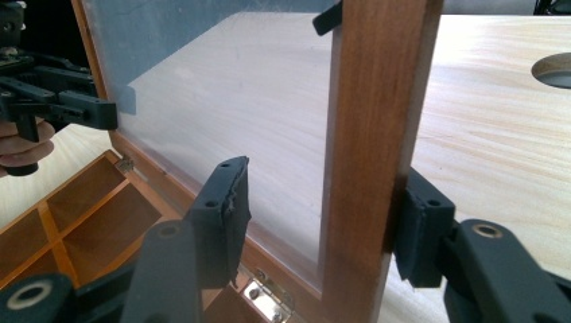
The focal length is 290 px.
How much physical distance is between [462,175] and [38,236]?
0.313 meters

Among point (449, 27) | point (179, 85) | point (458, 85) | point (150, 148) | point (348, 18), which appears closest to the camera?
point (348, 18)

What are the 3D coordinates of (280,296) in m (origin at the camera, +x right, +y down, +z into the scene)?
(-0.002, 0.050, 0.108)

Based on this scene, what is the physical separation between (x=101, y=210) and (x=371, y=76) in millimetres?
215

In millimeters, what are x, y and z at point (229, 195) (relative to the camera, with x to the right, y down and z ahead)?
(-15, 9, 79)

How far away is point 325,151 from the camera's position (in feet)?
0.253

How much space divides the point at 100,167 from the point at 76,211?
0.044m

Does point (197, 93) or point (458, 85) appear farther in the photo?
point (458, 85)

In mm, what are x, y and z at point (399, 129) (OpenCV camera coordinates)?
(24, -7, 61)

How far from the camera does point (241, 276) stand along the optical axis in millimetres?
124

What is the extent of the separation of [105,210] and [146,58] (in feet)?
0.369

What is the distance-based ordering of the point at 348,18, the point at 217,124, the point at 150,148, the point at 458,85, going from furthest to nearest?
the point at 458,85 > the point at 150,148 > the point at 217,124 > the point at 348,18

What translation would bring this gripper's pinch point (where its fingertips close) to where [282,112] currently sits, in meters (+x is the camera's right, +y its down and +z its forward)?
(-0.010, -0.021, -0.028)

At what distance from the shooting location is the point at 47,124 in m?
0.278

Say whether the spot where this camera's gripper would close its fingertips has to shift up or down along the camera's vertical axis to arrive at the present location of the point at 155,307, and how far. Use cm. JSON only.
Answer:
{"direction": "down", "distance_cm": 1.6}

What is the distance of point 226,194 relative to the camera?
7.7 cm

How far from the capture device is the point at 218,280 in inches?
3.03

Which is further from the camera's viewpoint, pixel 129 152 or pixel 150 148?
pixel 129 152

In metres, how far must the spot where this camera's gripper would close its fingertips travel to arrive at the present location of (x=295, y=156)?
0.028

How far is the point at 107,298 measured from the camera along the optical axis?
0.061 m

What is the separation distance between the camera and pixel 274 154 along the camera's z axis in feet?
0.305

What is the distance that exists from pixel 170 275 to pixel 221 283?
2.9cm

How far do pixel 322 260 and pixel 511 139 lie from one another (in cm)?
18.9

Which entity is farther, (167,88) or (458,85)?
(458,85)

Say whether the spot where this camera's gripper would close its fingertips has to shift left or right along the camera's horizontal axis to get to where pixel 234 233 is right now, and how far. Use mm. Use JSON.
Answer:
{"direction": "left", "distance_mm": 23}

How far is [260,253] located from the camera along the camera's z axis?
11.4 centimetres

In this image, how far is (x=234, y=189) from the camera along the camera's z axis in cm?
8.2
